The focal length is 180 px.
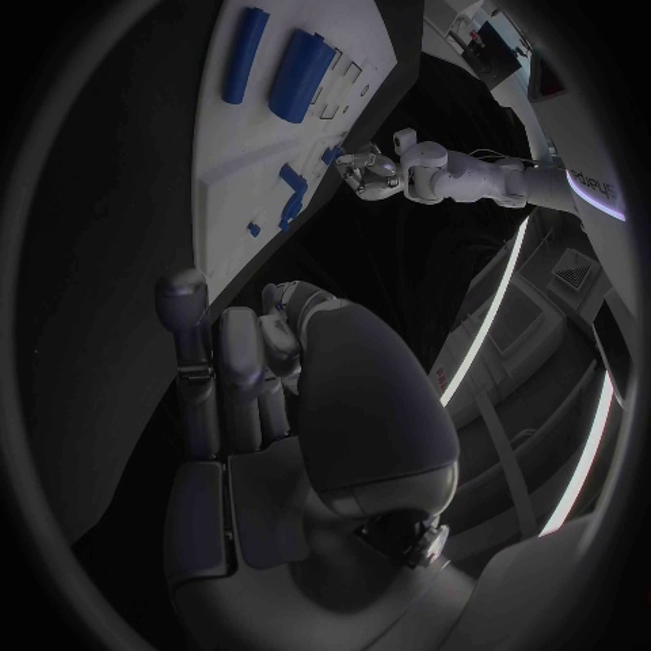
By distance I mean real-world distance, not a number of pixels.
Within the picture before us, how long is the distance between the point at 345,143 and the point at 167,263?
17.19 inches

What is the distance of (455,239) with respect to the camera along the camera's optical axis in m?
0.979

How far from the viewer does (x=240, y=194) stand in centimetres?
14.5

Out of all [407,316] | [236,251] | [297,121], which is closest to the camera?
[297,121]

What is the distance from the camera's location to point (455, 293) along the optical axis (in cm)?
115.7

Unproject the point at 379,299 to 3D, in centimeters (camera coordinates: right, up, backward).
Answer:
(33.8, 12.0, -102.6)

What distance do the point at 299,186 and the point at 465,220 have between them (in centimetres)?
132.9

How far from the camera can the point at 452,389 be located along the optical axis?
158.2 centimetres

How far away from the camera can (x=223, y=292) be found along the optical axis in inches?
12.43

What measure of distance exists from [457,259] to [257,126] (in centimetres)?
140.0

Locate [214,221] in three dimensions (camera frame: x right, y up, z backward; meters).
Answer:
(-0.091, 0.071, -0.132)

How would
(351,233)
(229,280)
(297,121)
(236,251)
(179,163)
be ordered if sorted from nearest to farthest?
(179,163) → (297,121) → (236,251) → (229,280) → (351,233)

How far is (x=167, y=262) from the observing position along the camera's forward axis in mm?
125

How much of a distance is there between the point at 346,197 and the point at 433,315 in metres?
0.895

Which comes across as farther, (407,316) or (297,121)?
(407,316)

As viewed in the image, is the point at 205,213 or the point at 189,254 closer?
the point at 205,213

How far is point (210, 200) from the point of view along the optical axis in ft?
0.360

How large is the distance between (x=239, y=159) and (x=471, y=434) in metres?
3.542

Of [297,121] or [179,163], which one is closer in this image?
[179,163]

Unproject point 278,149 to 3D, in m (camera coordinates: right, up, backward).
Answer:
(-0.045, 0.151, -0.159)

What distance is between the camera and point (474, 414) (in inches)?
88.97

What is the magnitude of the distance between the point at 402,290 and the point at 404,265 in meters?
0.128

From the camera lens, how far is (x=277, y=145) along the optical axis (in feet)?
0.527
